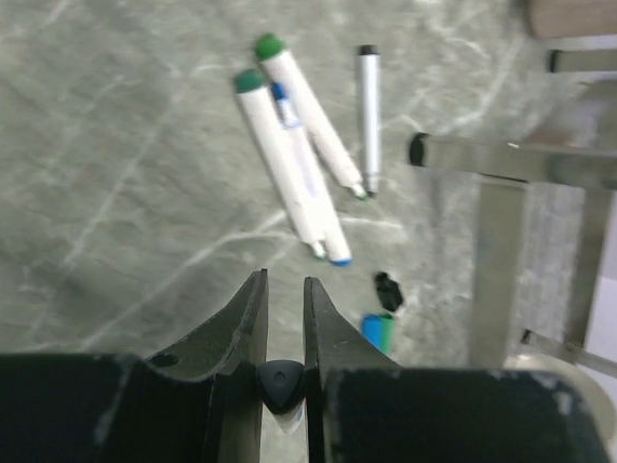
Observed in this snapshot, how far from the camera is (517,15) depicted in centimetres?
36.0

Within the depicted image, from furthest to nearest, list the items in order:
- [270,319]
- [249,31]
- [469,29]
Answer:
1. [469,29]
2. [270,319]
3. [249,31]

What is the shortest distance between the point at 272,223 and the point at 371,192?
0.07 m

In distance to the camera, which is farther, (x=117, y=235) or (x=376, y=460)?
(x=117, y=235)

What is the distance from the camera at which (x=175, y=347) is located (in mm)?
84

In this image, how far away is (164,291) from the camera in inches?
7.12

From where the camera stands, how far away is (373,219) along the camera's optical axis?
0.913ft

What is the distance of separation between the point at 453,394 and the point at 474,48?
1.142 feet

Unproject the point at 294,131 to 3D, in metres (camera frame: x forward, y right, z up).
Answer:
(0.200, -0.007, 0.047)

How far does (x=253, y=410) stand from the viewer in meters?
0.10

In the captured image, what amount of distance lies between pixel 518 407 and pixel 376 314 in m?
0.28

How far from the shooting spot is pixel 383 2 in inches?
9.34

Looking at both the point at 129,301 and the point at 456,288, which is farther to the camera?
the point at 456,288

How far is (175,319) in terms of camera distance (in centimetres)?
18.8

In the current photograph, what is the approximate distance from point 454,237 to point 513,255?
102mm

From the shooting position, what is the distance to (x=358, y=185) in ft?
0.81

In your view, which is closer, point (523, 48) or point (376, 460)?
point (376, 460)

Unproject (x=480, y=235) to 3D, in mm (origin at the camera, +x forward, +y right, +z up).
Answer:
(282, 114, -3)

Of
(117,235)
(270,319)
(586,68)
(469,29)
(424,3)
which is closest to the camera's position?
(117,235)

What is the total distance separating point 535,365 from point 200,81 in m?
0.43

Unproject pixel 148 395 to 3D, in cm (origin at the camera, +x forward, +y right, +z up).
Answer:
(4.3, -1.6, -1.7)

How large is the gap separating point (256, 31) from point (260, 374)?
14.8cm

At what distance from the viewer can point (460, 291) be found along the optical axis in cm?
41.0
